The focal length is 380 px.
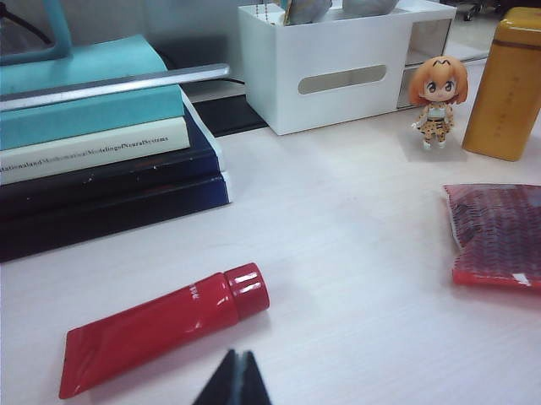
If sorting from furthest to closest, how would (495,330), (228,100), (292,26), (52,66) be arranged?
1. (228,100)
2. (292,26)
3. (52,66)
4. (495,330)

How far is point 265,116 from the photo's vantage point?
48.5cm

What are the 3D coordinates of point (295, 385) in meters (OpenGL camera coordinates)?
(0.010, -0.103, -0.219)

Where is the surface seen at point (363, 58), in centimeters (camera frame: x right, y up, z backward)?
(9.9, 16.9, -44.7)

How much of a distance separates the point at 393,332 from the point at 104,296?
19.9cm

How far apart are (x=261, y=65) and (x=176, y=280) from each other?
11.09 inches

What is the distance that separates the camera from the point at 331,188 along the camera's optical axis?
374mm

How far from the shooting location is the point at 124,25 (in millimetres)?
494

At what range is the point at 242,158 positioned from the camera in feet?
1.39

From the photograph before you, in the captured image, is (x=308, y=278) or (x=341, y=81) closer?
(x=308, y=278)

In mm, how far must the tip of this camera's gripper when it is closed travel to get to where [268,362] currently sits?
147

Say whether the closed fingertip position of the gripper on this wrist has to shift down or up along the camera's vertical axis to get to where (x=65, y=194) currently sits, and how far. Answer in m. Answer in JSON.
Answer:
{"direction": "up", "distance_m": 0.045}

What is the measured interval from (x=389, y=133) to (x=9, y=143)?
0.38 m

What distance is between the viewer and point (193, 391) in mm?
217

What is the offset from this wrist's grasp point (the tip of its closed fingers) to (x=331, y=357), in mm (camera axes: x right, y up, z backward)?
(42, -55, -137)

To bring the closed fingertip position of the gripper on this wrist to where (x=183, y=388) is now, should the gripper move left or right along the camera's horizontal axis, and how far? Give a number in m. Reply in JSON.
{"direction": "left", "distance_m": 0.044}

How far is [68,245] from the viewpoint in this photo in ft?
1.03

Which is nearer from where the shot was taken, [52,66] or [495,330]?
[495,330]

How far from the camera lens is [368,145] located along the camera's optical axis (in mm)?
441

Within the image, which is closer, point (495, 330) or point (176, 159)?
point (495, 330)

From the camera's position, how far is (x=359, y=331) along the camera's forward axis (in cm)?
24.6

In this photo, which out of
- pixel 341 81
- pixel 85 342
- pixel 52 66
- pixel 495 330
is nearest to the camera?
pixel 85 342

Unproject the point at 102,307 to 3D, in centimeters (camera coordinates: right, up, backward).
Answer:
(-12.0, -7.1, -26.4)

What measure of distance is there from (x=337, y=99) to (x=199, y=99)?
20.5cm

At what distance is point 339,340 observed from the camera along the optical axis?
0.791 ft

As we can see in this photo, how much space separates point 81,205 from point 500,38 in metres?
0.40

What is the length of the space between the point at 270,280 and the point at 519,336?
0.537 ft
